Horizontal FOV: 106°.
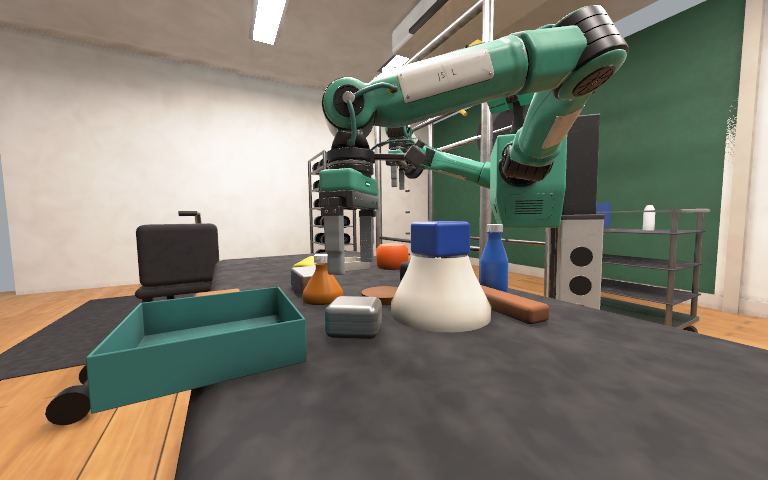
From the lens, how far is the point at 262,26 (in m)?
3.734

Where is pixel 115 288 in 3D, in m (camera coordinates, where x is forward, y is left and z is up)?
(4.259, 3.908, -0.706)

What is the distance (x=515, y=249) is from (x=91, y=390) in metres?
5.460

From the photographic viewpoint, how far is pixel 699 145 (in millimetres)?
3081

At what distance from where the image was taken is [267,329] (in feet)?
1.120

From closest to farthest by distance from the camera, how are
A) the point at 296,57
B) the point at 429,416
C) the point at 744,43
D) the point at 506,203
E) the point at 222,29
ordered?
the point at 429,416
the point at 506,203
the point at 744,43
the point at 222,29
the point at 296,57

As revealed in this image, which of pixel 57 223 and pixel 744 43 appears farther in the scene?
pixel 57 223

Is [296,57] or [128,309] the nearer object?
[128,309]

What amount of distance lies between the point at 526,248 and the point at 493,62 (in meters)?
5.057

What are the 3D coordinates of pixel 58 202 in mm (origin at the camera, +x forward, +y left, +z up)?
(4078, 4536, 523)

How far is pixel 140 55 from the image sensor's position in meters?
4.401

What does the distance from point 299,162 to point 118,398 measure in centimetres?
574.1

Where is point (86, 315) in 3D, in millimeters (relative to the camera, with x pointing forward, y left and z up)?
(3022, 3072, -780)

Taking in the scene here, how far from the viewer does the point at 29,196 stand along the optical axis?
394.2cm

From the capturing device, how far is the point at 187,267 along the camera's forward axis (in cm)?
218.0

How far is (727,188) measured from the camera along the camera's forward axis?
2.925 m

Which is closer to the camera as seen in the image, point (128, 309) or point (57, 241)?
point (128, 309)

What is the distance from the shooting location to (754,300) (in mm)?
2809

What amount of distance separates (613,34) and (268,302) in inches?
26.42

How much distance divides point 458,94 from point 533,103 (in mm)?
278

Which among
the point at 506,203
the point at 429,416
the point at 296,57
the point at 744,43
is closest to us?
the point at 429,416

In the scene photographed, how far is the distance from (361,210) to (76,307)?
180.15 inches

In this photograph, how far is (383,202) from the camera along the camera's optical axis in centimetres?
653.8
